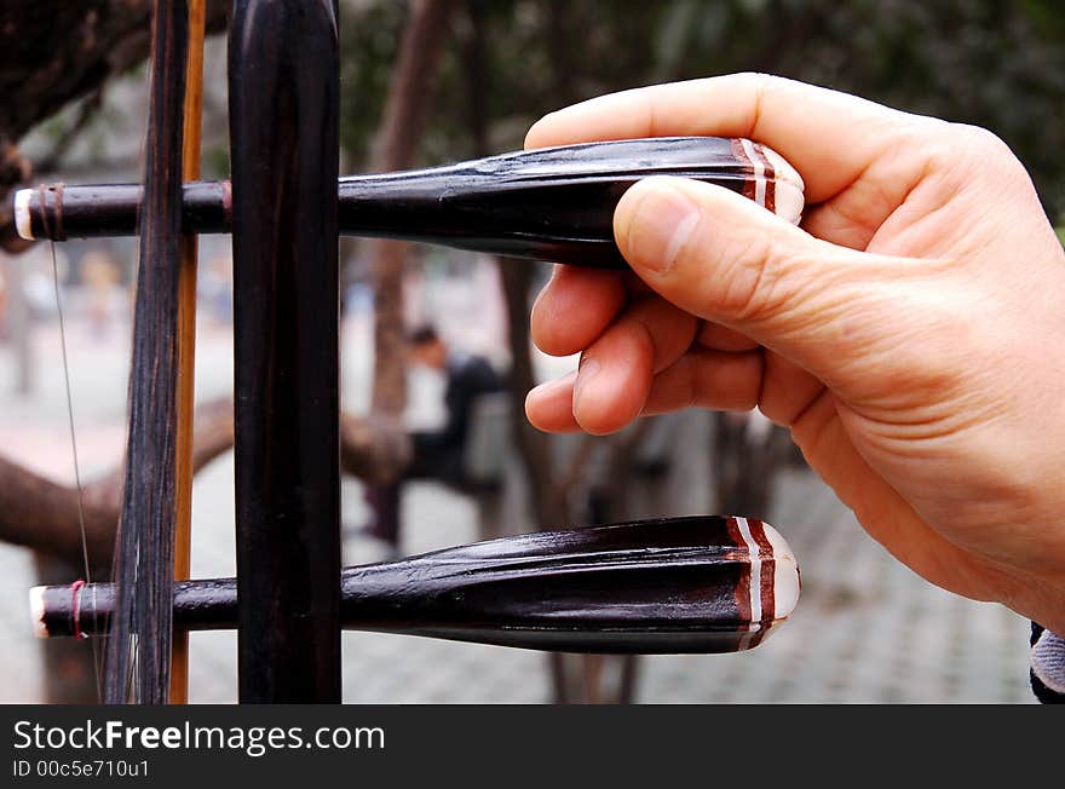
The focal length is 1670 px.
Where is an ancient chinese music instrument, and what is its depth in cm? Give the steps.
Position in the image: (468, 197)
Opposite edges: (21, 222), (801, 179)
Size in pixels = √((801 - 21)² + (222 - 179)²) = 781 px
Real size ≈ 16.5 cm
Depth = focal length × real size / size in pixels = 1670 × 16.5 / 781 = 35.3 cm
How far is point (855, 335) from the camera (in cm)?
37.8
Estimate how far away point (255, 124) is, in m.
0.33
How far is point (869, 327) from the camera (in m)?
0.38
